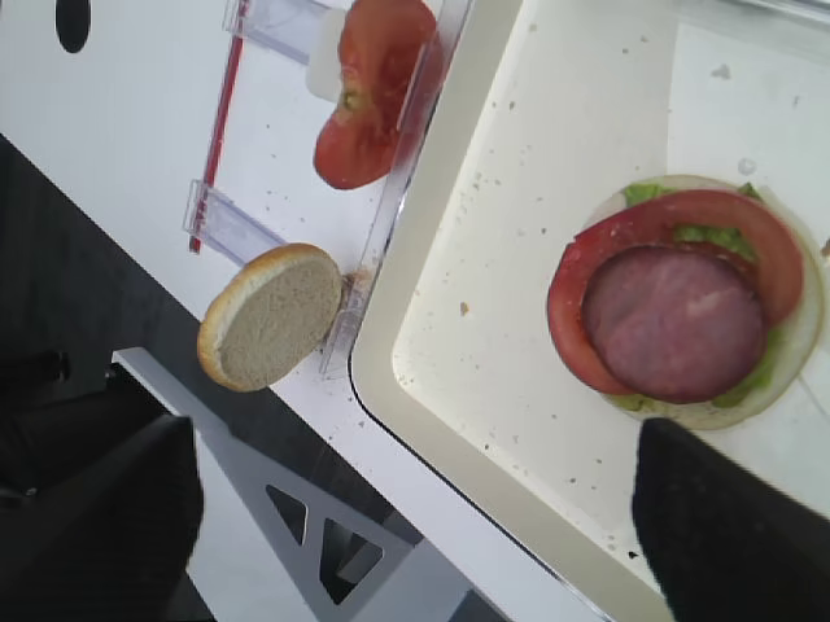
1. Is the gap between the fingertips and the tomato slice at column 643, row 226 smaller than 7 cm?
No
2. how far do the fingers have to go forward to get to the meat patty at column 672, row 318
10.1 cm
3. Right or left: which way to slide the gripper toward the tray at column 606, row 96?
Right
4. Is the meat patty at column 672, row 318 to the gripper's left or to its right?
Right
5. Still short of the tray at column 606, row 96 after the jaws advance 34 cm straight ahead?
No
